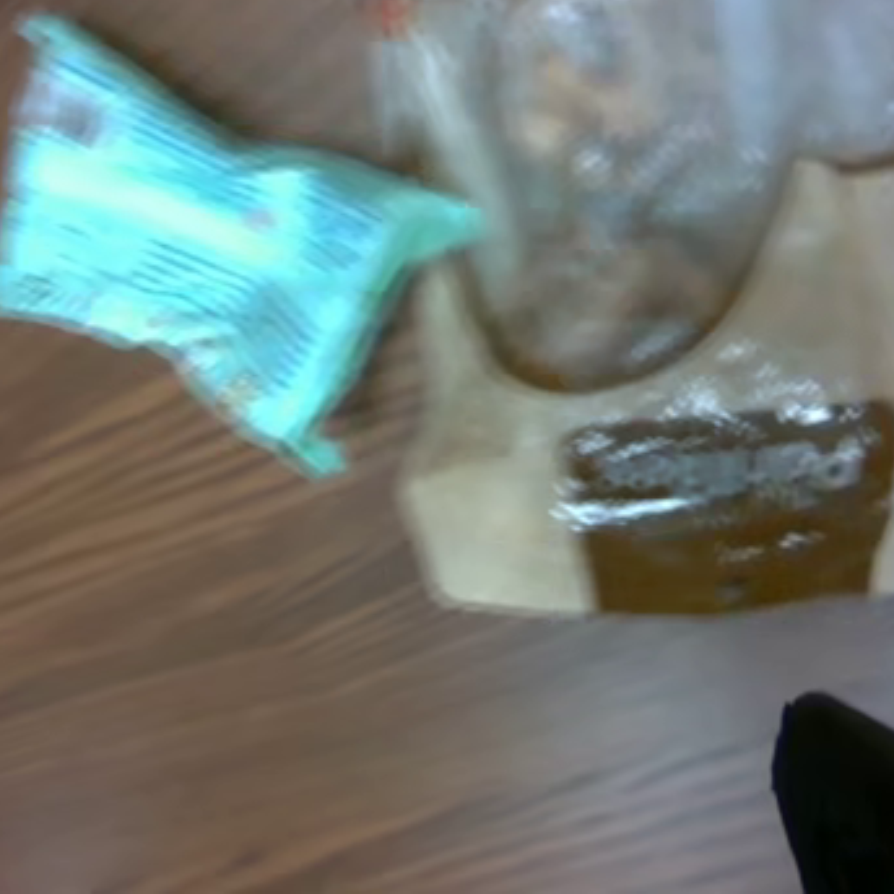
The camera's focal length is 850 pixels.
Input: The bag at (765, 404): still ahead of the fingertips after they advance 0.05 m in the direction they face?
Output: yes
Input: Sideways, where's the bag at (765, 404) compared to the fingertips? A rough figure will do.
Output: About 0.08 m right, I think.
